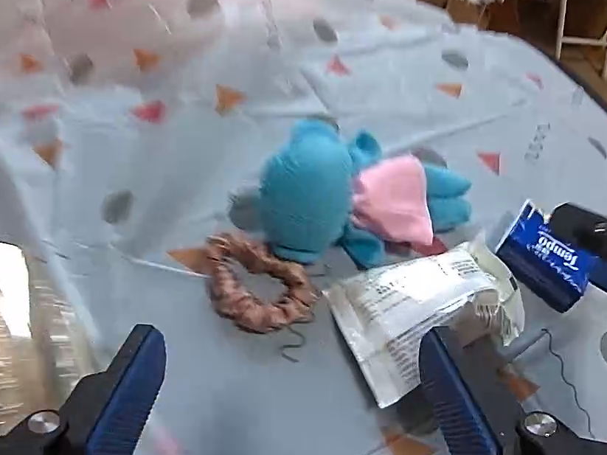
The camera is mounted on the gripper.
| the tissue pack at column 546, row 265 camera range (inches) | 11.1 |
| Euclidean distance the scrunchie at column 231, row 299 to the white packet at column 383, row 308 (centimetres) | 9.0 |
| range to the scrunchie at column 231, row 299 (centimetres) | 26.5 |
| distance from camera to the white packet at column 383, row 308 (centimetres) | 26.1 |
